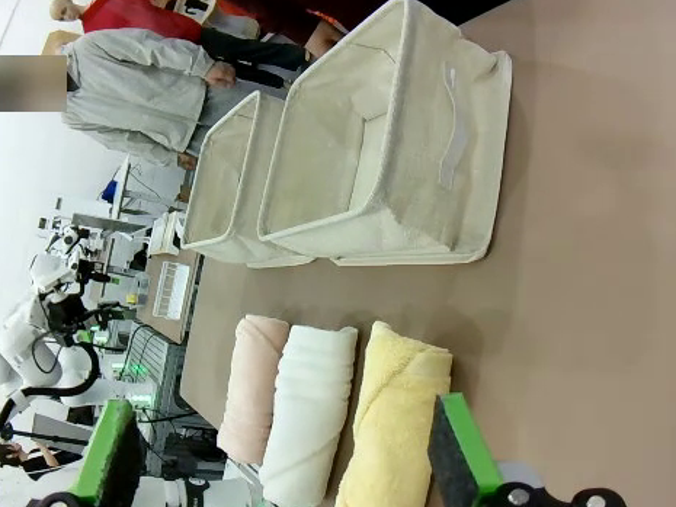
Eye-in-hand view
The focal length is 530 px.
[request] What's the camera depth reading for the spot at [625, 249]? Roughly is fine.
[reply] About 0.35 m.
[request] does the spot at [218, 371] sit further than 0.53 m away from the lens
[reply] Yep.
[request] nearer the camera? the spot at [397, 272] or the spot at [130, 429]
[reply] The spot at [130, 429].
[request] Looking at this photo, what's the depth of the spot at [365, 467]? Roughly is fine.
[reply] About 0.43 m.
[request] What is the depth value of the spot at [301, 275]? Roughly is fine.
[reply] About 0.78 m.
